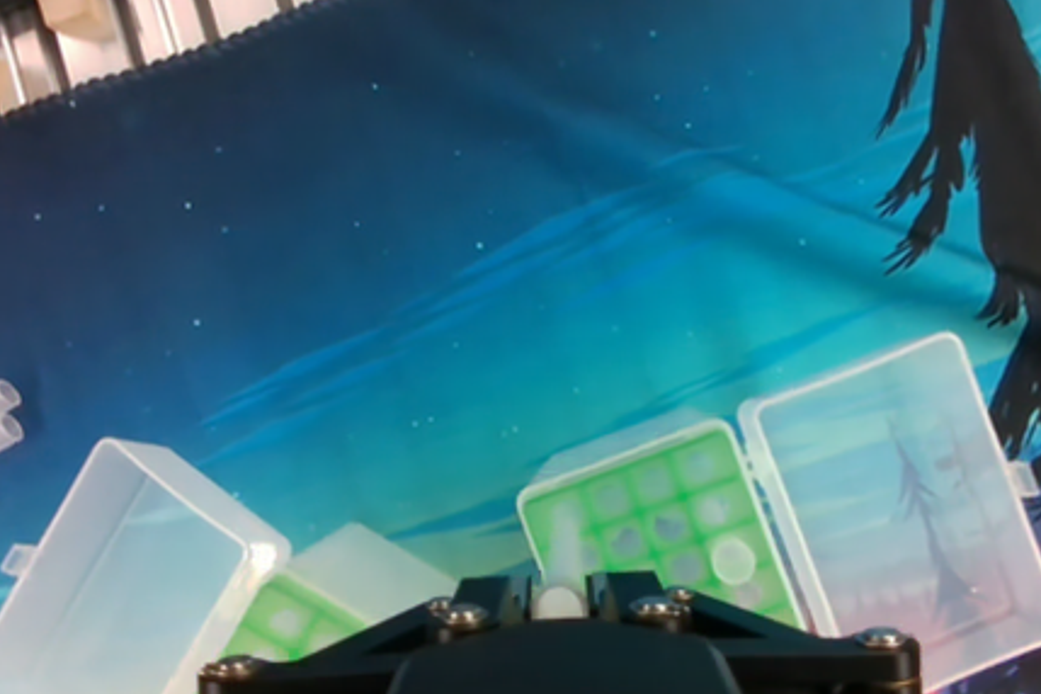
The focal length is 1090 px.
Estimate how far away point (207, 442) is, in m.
0.55
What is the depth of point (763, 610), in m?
0.41
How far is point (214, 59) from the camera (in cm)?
55.7
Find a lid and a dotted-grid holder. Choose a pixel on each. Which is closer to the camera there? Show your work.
Lid: pixel (877, 454), depth ≈ 54.2 cm
Dotted-grid holder: pixel (661, 505), depth ≈ 41.4 cm
Depths: 41.4 < 54.2
Closer to the camera: dotted-grid holder
